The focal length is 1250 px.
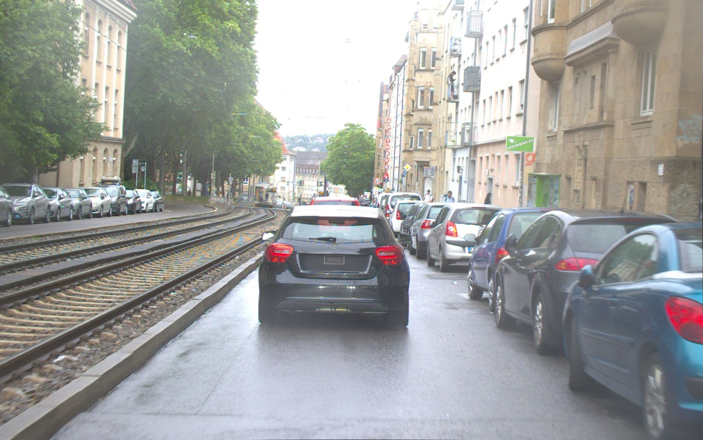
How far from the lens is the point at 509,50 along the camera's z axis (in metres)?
55.9

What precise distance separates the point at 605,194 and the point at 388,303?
19346mm

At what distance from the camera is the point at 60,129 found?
66571 mm

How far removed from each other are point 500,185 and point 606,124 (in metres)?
25.0

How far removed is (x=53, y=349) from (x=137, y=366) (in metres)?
1.03

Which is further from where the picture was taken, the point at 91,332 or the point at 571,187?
the point at 571,187

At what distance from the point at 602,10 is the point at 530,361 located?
931 inches

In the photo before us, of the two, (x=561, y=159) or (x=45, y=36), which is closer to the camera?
(x=561, y=159)

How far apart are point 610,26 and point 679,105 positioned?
8145 millimetres

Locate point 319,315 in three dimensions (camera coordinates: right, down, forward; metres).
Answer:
(-0.32, 1.10, 13.91)

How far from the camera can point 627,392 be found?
28.1ft

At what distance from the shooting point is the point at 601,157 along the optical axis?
32.6 m

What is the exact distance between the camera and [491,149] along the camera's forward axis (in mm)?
61220

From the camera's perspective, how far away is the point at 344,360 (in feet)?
38.5

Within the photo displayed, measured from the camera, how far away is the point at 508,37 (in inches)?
2219

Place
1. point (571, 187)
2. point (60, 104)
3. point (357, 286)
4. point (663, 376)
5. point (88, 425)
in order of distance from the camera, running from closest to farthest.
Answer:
point (663, 376) < point (88, 425) < point (357, 286) < point (571, 187) < point (60, 104)

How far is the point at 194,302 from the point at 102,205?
4576cm

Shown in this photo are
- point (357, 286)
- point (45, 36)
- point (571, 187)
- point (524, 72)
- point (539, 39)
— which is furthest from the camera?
point (524, 72)

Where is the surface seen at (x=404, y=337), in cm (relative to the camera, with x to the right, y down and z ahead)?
(61, 134, 1382)

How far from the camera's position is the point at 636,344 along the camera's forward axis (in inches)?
321

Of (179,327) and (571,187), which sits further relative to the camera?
(571,187)

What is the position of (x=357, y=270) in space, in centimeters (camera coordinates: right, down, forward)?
(9, 61, 1389)

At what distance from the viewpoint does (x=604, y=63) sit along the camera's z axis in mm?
33817
